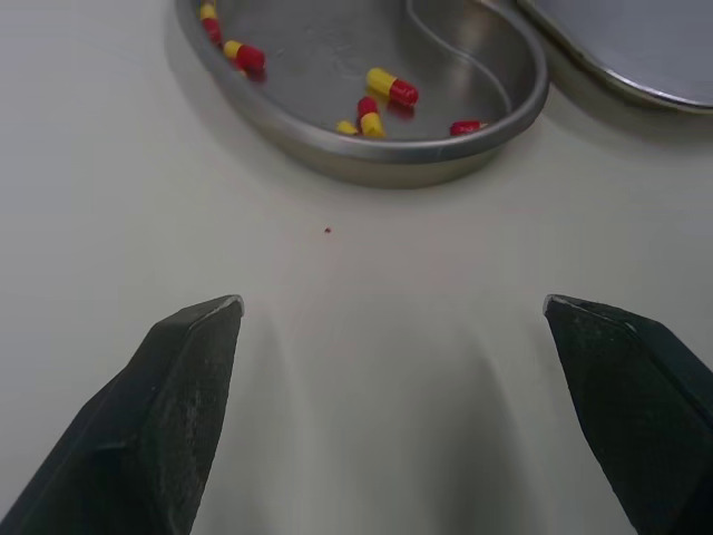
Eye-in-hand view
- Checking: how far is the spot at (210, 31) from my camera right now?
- 0.172 meters
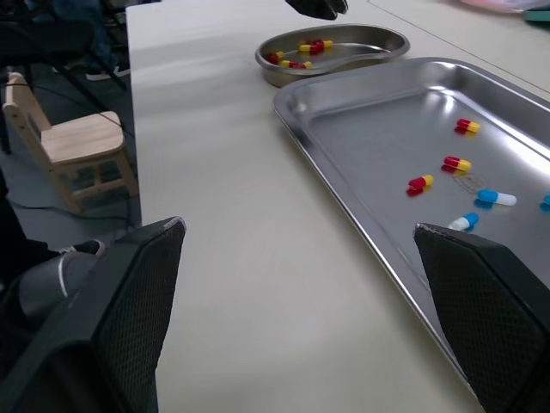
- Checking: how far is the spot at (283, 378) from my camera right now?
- 0.154 meters
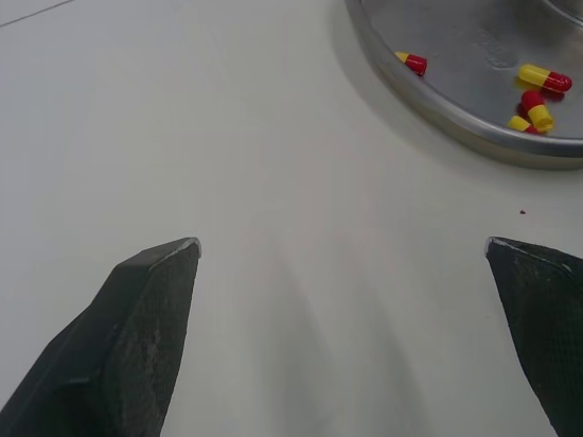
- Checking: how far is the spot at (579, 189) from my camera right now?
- 0.159 meters
